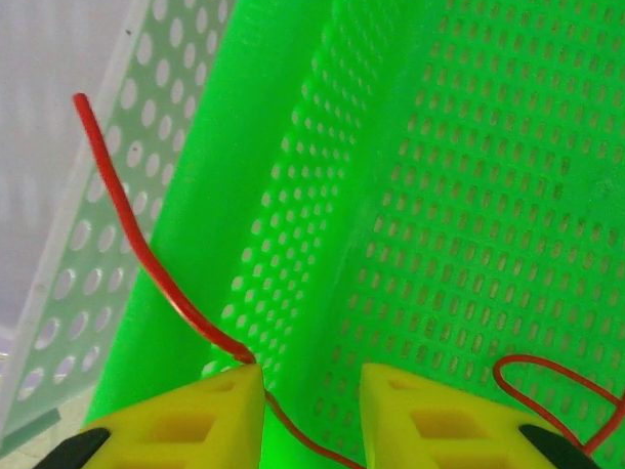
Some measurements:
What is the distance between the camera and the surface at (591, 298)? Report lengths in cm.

16.4 cm

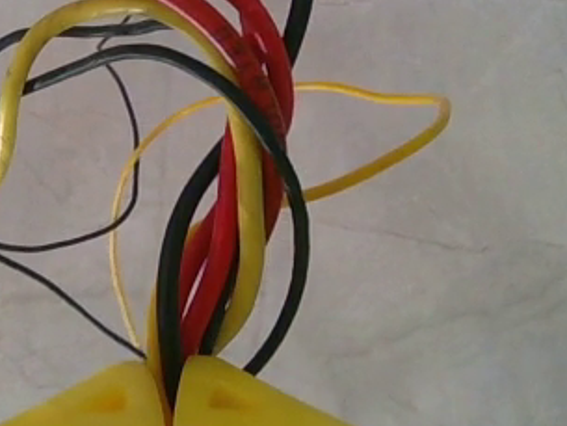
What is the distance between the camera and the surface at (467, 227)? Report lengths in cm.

23.2 cm

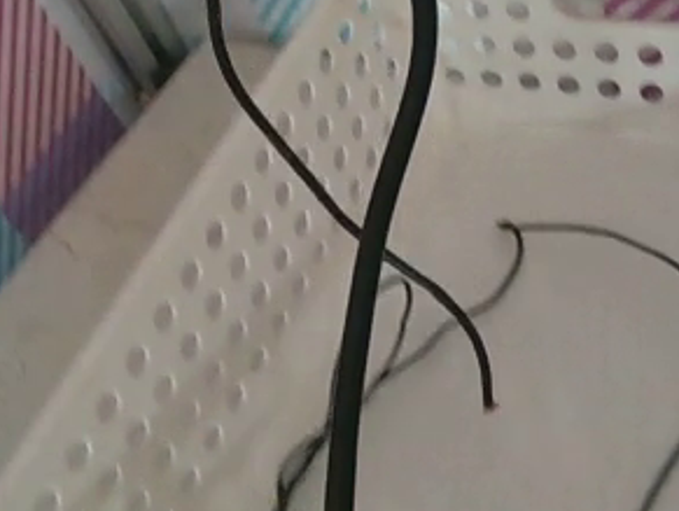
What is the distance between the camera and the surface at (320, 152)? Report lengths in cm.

30.7 cm

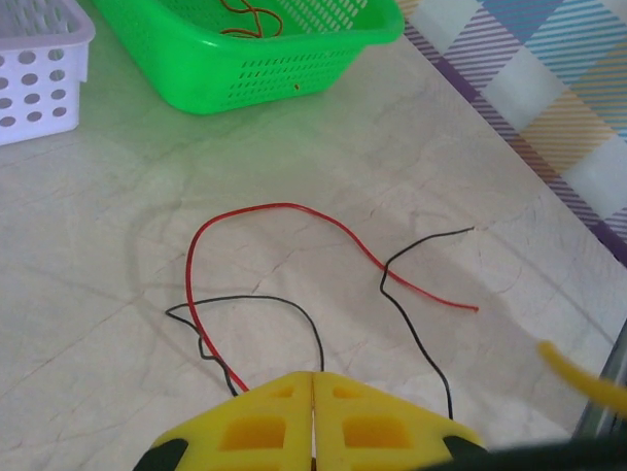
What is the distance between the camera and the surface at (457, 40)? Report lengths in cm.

63.5 cm

